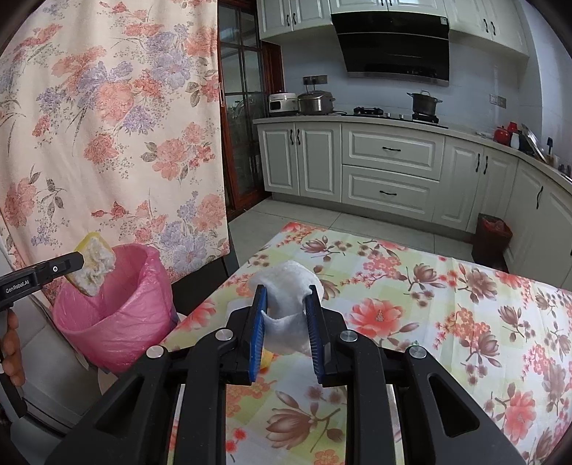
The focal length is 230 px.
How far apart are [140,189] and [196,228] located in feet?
0.759

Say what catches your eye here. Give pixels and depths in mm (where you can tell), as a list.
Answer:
- dark pot (425,102): 1204 mm
- small dark waste basket (491,241)
- crumpled white paper towel (288,307): 111 mm
- black range hood (394,43)
- flowered cloth (449,314): 259 mm

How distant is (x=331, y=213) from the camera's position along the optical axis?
1853 millimetres

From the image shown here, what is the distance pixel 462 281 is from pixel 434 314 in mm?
110

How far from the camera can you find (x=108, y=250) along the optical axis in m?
0.199

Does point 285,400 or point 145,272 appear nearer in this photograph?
point 285,400

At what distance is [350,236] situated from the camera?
46.2 cm

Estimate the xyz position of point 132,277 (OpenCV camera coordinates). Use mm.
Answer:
(-338, 97, 406)

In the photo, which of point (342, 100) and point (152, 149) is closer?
point (152, 149)

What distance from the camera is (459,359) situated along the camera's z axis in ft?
0.639

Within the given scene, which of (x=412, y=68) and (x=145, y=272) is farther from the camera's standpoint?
(x=412, y=68)

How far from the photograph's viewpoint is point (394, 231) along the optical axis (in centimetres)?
154.9

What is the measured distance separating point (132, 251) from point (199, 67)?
536mm

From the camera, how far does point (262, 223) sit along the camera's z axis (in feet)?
5.964

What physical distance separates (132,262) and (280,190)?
173.4cm

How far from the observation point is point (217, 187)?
0.687m

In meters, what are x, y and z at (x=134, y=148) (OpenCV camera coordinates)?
(-0.364, -0.204, 0.427)

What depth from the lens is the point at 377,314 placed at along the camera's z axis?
0.954 ft
